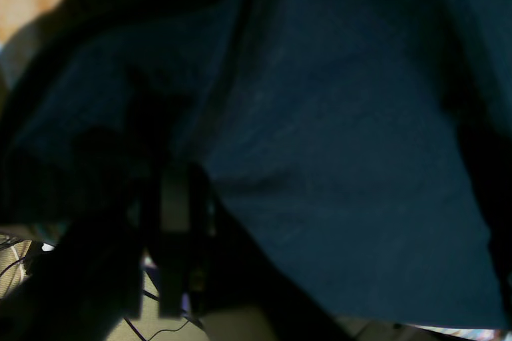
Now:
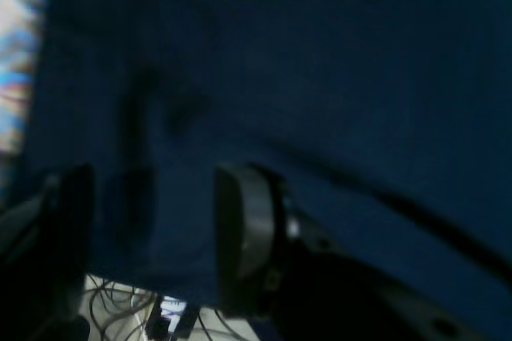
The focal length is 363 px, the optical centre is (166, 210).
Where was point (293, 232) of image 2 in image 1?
on the gripper
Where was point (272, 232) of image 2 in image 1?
on the gripper
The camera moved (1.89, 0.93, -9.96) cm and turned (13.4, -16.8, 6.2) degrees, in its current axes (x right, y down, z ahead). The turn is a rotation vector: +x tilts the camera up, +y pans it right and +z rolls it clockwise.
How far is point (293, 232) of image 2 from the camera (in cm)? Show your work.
In image 1: it moves with the camera, so can't triangulate
Depth ≈ 8.3 cm
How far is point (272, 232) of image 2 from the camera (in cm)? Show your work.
In image 1: it moves with the camera, so can't triangulate
Depth ≈ 8.4 cm
